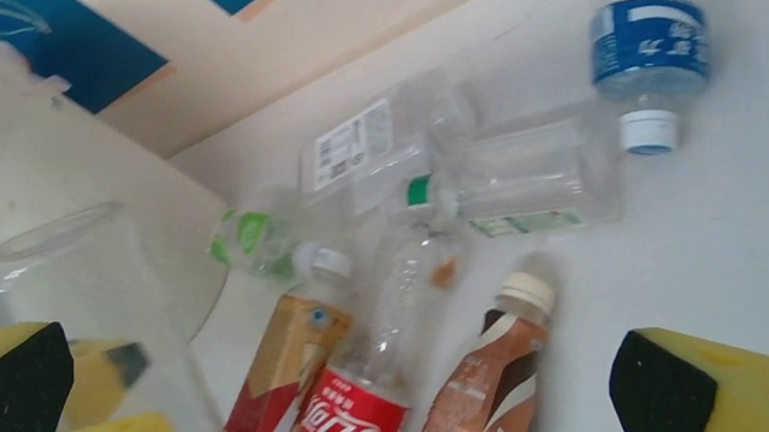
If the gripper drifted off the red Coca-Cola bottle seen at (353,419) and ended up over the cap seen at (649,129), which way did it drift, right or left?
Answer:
right
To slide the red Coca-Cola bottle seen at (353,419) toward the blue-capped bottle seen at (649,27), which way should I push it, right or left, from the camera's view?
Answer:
right
